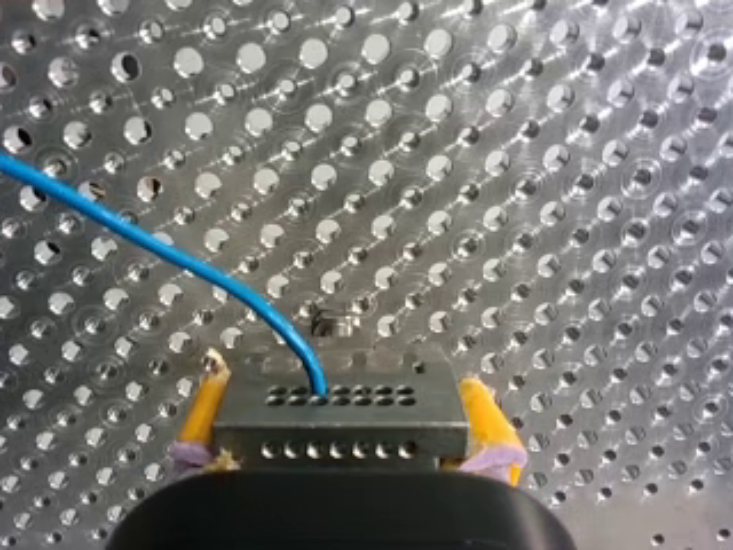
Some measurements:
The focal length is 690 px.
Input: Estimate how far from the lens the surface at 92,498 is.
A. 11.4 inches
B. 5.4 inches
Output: A
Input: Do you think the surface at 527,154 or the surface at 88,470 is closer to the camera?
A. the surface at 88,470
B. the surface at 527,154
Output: B
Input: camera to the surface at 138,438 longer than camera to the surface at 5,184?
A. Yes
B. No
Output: A
